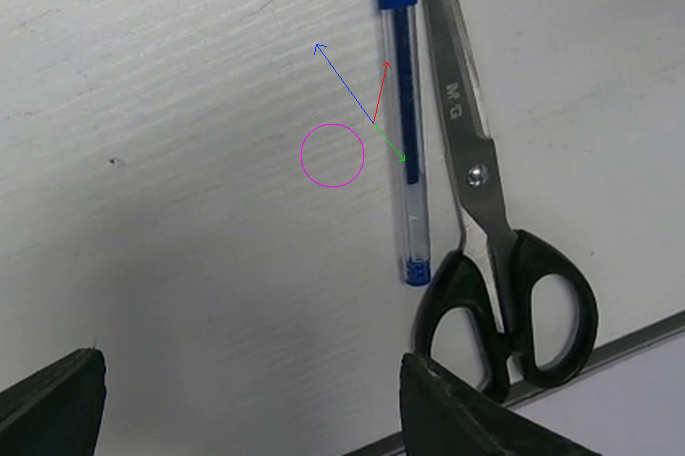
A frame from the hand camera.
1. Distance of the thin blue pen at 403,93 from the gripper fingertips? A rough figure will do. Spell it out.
nine centimetres
